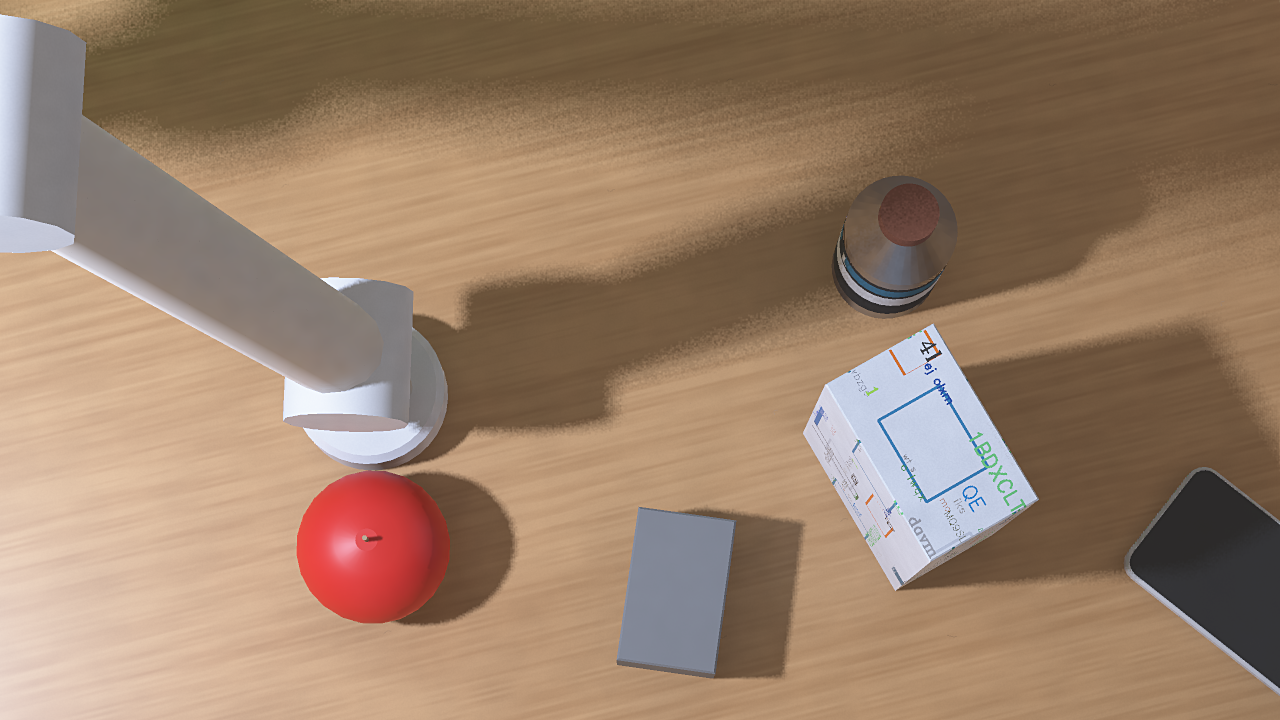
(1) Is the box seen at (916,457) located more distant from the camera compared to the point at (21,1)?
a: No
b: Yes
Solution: a
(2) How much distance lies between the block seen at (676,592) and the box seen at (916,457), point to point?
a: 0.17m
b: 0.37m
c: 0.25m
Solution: a
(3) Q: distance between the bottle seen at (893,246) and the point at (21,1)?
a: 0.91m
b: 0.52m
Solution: b
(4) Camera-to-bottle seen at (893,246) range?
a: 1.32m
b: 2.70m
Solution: a
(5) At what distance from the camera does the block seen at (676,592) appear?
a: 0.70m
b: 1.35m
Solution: b
